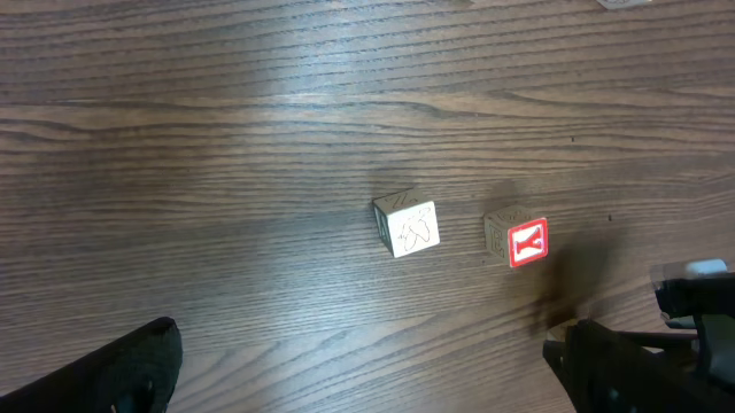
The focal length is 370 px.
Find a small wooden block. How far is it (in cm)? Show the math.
Pixel: (517, 228)
Edges: (486, 236), (547, 236)
Size in pixels = 547 - 486 = 61 px
Physical size: about 4.0 cm
Distance = focal length * physical size / size in pixels = 370 * 4.0 / 61 = 24.3 cm
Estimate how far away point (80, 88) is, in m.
0.185
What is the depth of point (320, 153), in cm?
22.7
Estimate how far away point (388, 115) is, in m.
0.230
